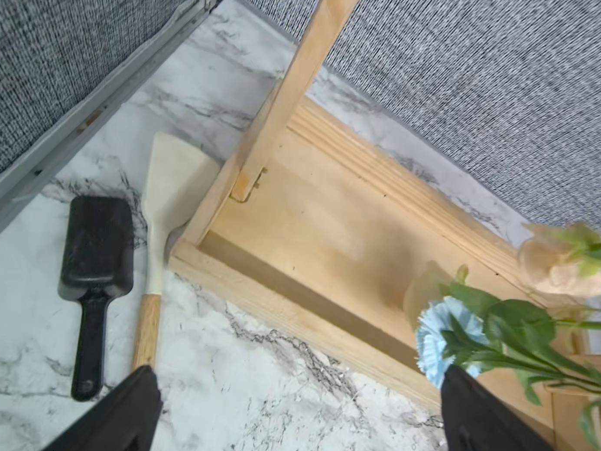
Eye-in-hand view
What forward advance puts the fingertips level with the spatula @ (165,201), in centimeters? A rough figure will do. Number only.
18
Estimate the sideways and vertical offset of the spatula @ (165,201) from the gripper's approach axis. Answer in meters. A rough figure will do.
left 0.12; down 0.02
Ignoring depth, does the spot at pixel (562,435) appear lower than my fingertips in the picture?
yes
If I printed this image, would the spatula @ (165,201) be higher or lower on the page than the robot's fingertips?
higher
